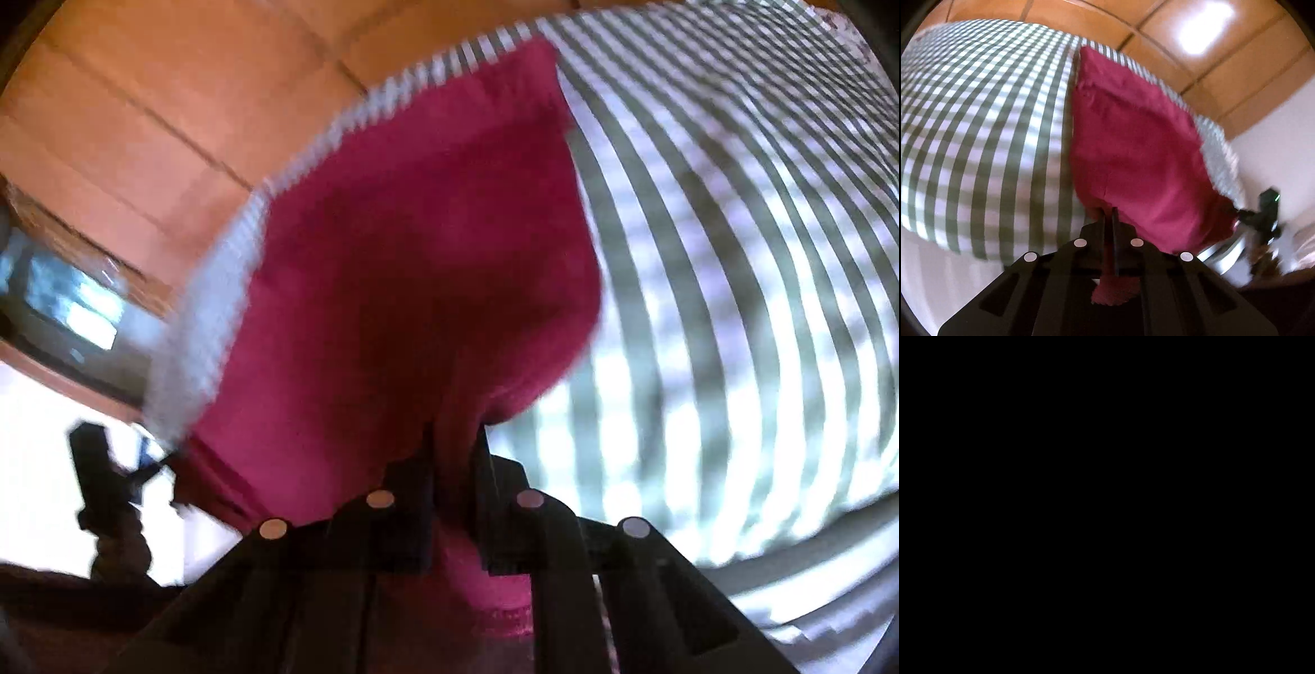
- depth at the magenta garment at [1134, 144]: 246 millimeters
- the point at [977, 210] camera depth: 99 millimeters
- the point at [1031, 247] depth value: 114 millimeters
